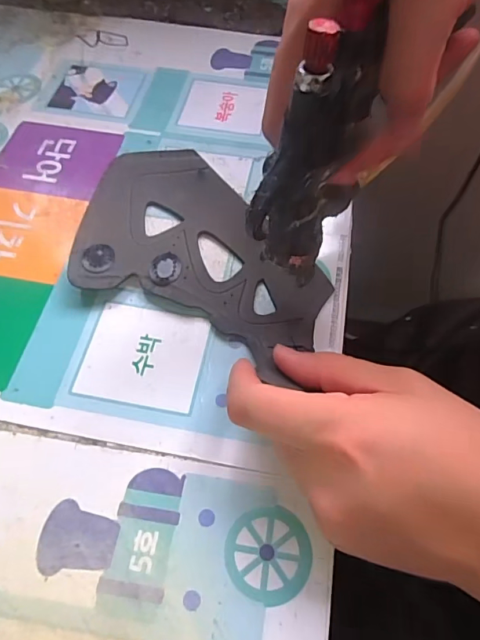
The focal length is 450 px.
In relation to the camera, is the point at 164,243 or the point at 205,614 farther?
the point at 164,243

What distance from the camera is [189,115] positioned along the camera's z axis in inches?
14.20

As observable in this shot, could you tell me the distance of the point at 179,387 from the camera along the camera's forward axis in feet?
0.820

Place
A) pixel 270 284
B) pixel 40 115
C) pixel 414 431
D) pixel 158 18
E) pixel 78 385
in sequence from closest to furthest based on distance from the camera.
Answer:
1. pixel 414 431
2. pixel 78 385
3. pixel 270 284
4. pixel 40 115
5. pixel 158 18

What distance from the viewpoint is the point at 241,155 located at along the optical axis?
13.38 inches

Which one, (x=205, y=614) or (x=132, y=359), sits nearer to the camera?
(x=205, y=614)

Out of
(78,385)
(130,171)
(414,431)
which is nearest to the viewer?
(414,431)

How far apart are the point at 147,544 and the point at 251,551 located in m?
0.049

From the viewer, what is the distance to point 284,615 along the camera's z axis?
0.644 feet

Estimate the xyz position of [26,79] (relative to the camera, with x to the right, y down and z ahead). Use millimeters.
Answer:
(-184, -207, 386)

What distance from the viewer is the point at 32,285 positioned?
28.1 centimetres

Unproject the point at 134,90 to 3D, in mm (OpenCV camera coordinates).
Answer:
(-89, -193, 376)

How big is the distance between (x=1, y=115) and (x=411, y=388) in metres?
0.369

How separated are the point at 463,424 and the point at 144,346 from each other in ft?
0.556

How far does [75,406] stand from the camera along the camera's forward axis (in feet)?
0.802

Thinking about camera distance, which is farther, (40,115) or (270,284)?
(40,115)

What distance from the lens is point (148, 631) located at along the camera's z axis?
0.193m

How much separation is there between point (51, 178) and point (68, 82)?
116 millimetres

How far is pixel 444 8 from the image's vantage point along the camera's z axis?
155 millimetres

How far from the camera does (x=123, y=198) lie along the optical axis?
0.313m

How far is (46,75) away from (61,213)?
16.4 cm

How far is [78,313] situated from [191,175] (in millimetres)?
125

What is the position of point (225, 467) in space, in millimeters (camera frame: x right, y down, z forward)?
(-7, 75, 228)
